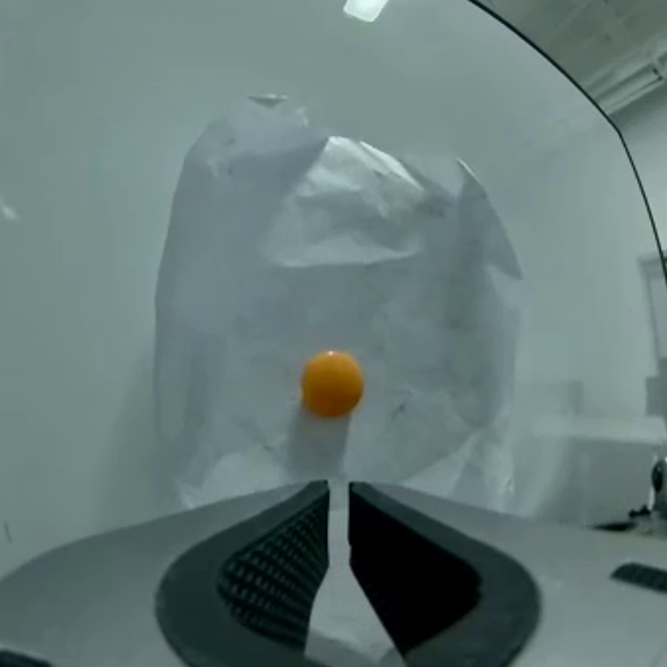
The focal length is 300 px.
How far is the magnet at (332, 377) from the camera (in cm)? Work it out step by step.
Actual size ≈ 3.1 cm
Opposite edges: (332, 352), (332, 419)
Size in the image = 419 − 352 = 67 px
Depth = focal length × actual size / size in the image = 300 × 3.1 / 67 = 13.9 cm
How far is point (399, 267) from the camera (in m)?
0.157
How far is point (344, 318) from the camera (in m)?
0.143
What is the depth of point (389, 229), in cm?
15.5
